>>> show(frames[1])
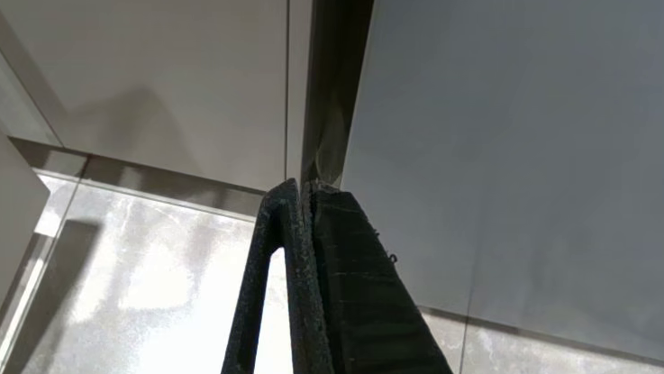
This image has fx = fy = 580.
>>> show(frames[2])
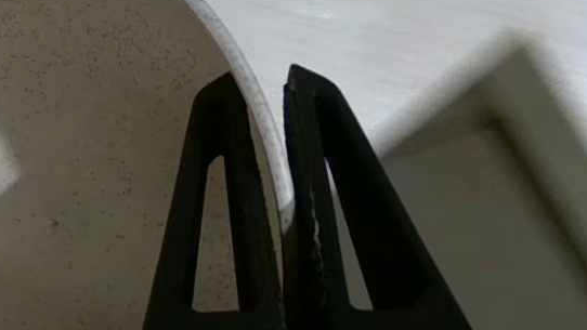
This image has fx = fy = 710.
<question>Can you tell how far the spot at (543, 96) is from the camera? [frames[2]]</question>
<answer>About 40.3 centimeters.</answer>
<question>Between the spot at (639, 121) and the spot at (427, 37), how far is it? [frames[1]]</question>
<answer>About 14.3 centimeters.</answer>
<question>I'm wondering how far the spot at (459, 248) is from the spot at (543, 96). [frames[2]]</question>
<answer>About 14.9 centimeters.</answer>
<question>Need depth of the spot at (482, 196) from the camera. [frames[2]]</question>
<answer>About 47.5 centimeters.</answer>
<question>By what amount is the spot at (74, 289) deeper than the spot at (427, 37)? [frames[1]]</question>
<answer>About 41.7 centimeters.</answer>
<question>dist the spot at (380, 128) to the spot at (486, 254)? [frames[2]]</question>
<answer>About 21.1 centimeters.</answer>
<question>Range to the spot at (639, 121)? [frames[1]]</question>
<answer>About 37.5 centimeters.</answer>
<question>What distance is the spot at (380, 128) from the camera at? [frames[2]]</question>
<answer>About 32.8 centimeters.</answer>
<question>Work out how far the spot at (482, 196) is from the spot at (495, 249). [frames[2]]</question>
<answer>About 4.2 centimeters.</answer>
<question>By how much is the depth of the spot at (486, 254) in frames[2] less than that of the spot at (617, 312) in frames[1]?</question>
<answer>16.3 centimeters.</answer>
